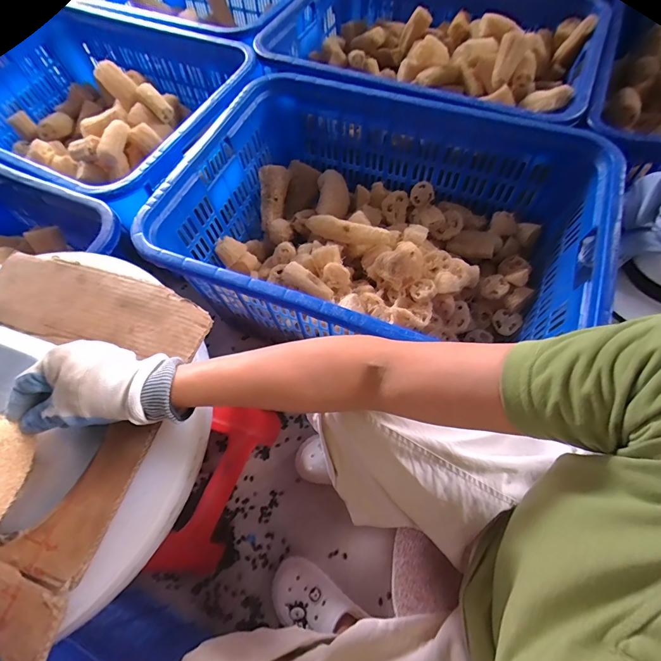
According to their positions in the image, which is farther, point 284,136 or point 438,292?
point 284,136

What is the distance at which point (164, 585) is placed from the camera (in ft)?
2.499

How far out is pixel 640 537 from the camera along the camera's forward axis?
19.2 centimetres

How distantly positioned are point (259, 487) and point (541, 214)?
0.907 metres

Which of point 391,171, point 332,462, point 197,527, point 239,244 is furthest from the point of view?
point 391,171

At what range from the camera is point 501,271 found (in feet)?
2.758

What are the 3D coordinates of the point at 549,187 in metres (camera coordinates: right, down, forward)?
(0.493, -0.321, 0.806)

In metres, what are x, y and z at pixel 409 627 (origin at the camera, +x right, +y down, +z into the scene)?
(0.092, 0.342, 0.414)

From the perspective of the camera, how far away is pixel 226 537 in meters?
0.785

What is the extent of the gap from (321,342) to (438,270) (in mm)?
550

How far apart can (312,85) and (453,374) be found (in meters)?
0.868

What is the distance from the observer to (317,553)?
76.0 cm

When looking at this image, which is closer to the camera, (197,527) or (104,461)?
(104,461)

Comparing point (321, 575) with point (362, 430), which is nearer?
point (362, 430)

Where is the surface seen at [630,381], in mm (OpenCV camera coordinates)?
(170, 29, 203)

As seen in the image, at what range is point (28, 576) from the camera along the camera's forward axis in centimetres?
33.0

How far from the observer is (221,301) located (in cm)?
78.5

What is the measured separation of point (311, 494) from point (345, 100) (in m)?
0.929

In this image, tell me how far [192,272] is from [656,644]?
649 millimetres

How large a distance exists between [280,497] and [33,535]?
1.731 feet

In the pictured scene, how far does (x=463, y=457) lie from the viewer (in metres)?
0.370

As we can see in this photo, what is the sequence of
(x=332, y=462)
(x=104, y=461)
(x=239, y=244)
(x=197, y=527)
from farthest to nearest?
1. (x=239, y=244)
2. (x=197, y=527)
3. (x=332, y=462)
4. (x=104, y=461)

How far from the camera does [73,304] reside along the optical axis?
0.455 meters
